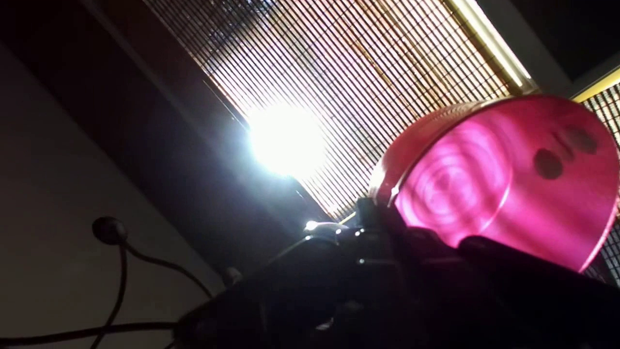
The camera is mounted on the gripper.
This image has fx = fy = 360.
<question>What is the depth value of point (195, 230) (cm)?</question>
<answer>Depth: 169.6 cm.</answer>
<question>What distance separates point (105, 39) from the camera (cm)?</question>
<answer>Close to 150.9 cm.</answer>
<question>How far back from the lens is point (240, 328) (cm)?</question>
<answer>Estimated at 8.6 cm.</answer>
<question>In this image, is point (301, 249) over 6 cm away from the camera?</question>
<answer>Yes.</answer>
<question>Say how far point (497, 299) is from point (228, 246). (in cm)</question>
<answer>Straight line: 168.7 cm.</answer>
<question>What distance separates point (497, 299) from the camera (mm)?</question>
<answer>Close to 88 mm.</answer>
